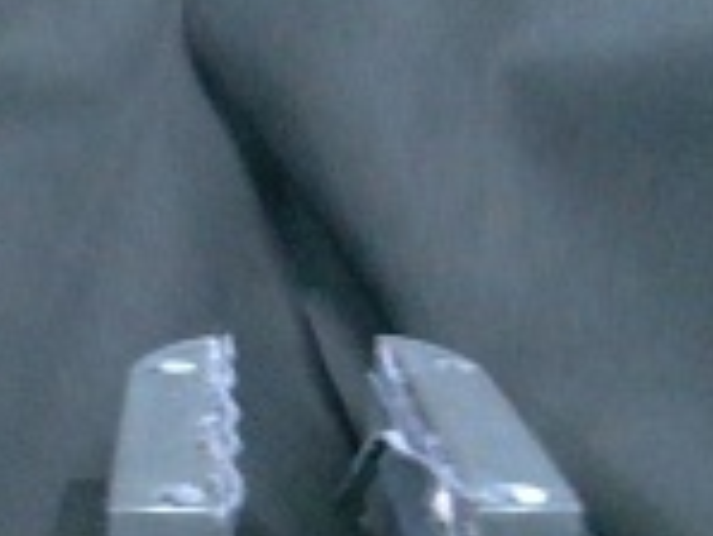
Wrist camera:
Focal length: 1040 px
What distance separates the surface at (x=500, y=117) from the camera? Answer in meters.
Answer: About 0.177 m
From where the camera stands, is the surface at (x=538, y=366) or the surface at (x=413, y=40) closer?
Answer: The surface at (x=538, y=366)
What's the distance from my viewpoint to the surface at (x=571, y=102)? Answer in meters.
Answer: About 0.176 m
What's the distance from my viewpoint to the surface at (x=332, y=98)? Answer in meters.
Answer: About 0.173 m
